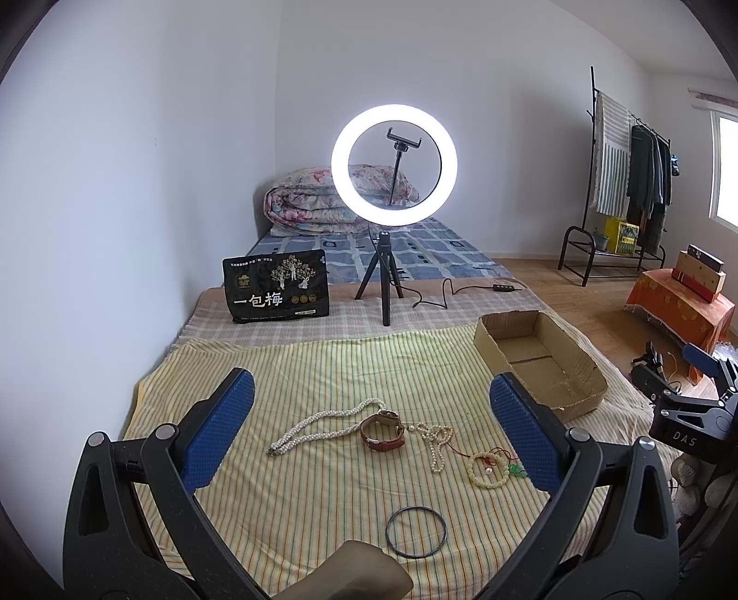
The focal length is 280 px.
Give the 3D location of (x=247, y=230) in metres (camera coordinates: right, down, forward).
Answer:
(-0.525, -0.262, 1.117)

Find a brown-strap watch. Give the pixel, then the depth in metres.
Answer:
(381,430), 0.370 metres

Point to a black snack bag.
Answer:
(275, 286)

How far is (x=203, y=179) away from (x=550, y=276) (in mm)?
2092

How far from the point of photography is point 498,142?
1.65 meters

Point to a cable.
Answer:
[444,303]

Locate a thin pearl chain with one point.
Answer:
[436,443]

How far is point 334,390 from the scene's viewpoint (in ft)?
1.44

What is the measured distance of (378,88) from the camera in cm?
145.9

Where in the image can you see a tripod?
(395,171)

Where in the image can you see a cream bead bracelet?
(486, 470)

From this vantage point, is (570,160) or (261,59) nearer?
(261,59)

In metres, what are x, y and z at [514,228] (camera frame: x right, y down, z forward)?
(1.104, -0.482, 1.949)

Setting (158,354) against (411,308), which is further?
(411,308)

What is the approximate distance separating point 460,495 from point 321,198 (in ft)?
4.08

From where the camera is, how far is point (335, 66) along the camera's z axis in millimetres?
1361

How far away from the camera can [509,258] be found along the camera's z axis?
205.7cm

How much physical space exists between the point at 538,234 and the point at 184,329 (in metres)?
2.35

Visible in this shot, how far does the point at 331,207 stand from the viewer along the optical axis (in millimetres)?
1289

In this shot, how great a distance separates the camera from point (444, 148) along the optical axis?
509 millimetres

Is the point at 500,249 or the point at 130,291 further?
the point at 500,249

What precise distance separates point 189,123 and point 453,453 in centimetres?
89.2

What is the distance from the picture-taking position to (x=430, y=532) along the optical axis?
0.748ft
